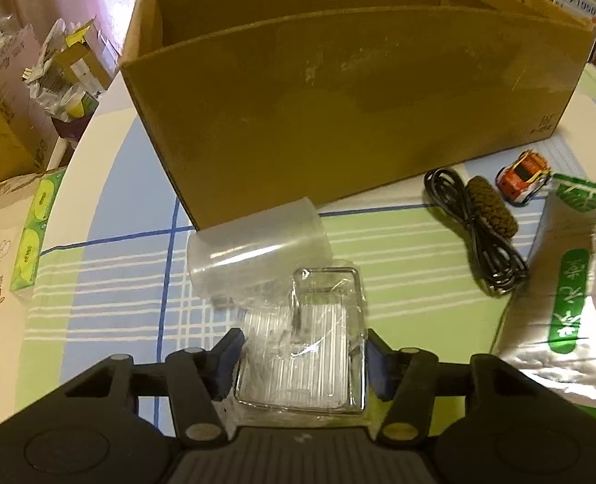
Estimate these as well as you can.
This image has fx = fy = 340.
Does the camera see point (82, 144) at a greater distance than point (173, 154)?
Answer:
Yes
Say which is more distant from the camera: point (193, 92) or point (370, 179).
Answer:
point (370, 179)
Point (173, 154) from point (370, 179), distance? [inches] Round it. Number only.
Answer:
5
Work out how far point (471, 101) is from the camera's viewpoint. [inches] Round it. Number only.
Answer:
7
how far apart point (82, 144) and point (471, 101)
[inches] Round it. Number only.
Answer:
14
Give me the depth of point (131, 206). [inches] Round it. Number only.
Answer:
9
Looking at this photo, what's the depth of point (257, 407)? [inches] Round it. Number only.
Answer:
5
